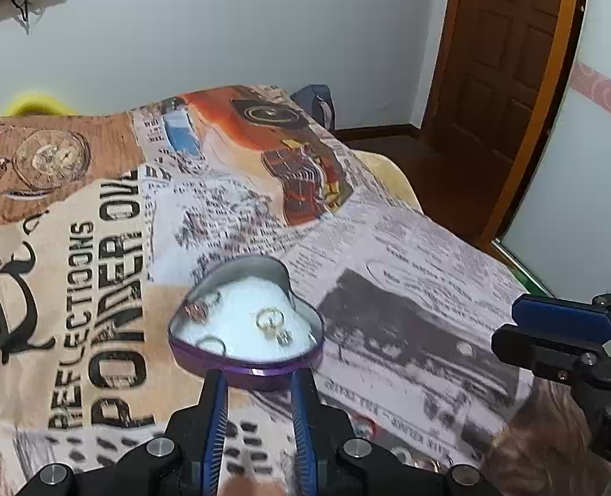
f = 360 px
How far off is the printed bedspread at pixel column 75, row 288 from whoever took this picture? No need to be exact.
That's 248 millimeters.
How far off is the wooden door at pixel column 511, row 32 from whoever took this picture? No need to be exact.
That's 1349 millimeters.
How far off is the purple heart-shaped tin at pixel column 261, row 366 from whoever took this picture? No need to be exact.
That's 202 millimeters.
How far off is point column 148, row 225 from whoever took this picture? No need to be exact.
That's 309 millimeters.
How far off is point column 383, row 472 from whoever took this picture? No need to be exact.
That's 66 millimeters.
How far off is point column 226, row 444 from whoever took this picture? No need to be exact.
That's 180 millimeters.
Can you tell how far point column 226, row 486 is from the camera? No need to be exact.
The depth is 156 millimeters.
